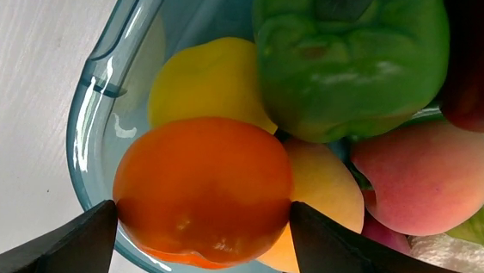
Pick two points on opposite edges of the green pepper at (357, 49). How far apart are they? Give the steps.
True span ≈ 6.4 cm
Opposite edges: (258, 49), (448, 49)
Apparent span = 448 - 258 = 190 px
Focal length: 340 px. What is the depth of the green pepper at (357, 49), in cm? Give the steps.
Depth = focal length × true span / apparent span = 340 × 6.4 / 190 = 11.5 cm
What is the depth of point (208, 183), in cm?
12.5
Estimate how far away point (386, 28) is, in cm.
11.1
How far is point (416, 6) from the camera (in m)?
0.110
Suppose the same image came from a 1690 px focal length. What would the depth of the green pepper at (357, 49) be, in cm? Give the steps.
Depth = focal length × true span / apparent span = 1690 × 6.4 / 190 = 56.9 cm
